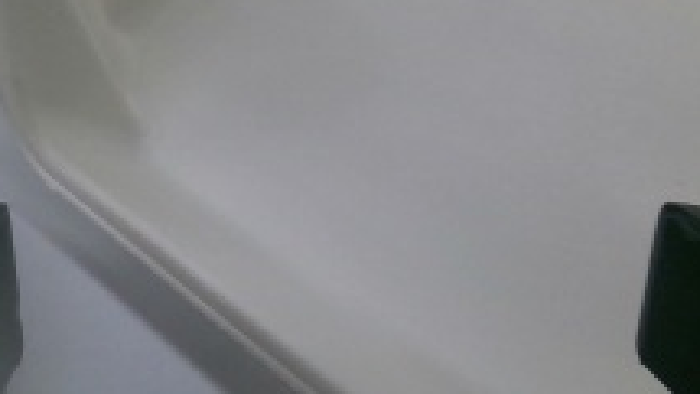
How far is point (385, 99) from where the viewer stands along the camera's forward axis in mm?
179

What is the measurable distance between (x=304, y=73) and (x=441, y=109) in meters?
0.036

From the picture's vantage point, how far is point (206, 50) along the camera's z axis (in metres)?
0.184

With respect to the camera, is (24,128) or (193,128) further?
(193,128)

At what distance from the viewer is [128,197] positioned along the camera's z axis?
15.4cm

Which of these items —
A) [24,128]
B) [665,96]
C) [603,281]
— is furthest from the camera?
[665,96]

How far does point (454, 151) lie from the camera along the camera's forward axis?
0.172m

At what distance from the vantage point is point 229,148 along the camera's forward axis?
6.65 inches

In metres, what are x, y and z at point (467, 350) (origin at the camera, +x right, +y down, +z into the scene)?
(0.023, 0.031, 0.147)

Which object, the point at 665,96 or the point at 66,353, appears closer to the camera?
the point at 66,353

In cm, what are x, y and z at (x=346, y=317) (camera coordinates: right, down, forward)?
(-0.1, 2.5, 14.9)

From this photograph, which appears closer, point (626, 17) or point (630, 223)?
point (630, 223)

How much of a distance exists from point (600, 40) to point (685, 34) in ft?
0.072

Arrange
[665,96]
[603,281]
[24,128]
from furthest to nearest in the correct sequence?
[665,96], [603,281], [24,128]

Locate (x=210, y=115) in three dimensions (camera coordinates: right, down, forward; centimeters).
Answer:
(-3.5, -2.0, 17.4)

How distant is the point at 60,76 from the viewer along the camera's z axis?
13.6 cm

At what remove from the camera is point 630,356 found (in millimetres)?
149

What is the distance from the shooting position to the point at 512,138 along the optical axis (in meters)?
0.174

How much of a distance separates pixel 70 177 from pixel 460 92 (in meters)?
0.096

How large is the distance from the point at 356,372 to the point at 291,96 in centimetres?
7.2

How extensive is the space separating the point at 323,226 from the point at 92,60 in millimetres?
62

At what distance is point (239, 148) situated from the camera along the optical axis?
16.9 centimetres

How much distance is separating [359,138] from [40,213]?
0.254 feet
